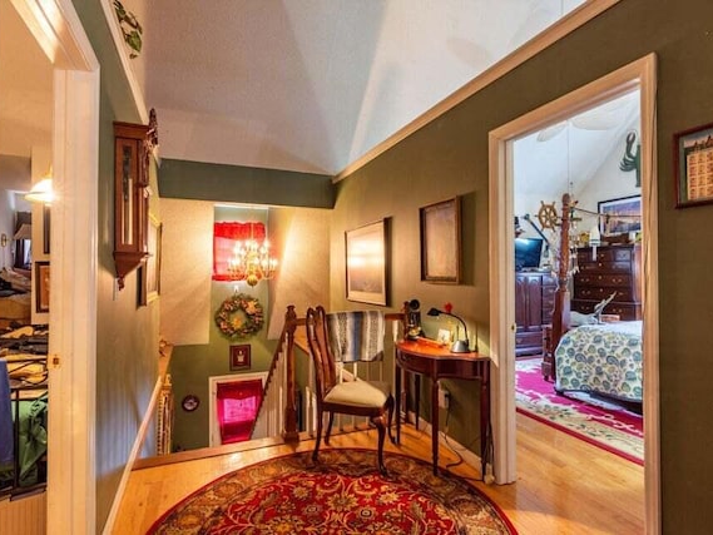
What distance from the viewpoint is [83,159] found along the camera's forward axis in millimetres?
1634

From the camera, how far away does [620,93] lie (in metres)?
1.78

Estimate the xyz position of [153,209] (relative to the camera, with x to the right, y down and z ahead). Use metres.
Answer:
(-1.88, -0.54, 3.77)

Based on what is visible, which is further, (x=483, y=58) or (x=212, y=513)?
(x=483, y=58)

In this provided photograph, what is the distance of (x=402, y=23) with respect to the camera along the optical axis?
10.7ft

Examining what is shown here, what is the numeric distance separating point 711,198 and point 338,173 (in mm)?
3958

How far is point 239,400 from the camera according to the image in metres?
6.81

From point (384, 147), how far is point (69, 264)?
9.36 ft

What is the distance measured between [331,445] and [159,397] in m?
2.43

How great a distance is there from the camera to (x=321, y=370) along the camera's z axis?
275 cm

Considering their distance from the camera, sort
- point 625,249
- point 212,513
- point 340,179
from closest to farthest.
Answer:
point 212,513 → point 340,179 → point 625,249

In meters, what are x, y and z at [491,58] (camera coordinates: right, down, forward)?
(1.12, -1.72, 3.27)

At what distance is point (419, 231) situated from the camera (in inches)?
128

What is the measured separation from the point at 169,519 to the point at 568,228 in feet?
15.6

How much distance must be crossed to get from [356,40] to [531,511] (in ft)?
12.0

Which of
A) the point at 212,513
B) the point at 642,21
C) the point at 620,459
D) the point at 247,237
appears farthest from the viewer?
the point at 247,237

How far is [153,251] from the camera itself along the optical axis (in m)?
3.66

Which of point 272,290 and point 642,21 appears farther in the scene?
point 272,290

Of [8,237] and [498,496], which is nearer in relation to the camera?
[498,496]

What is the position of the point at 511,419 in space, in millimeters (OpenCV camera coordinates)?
(947, 922, 2421)

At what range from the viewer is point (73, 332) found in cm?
161

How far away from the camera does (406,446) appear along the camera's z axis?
115 inches

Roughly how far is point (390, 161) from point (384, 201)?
0.38m
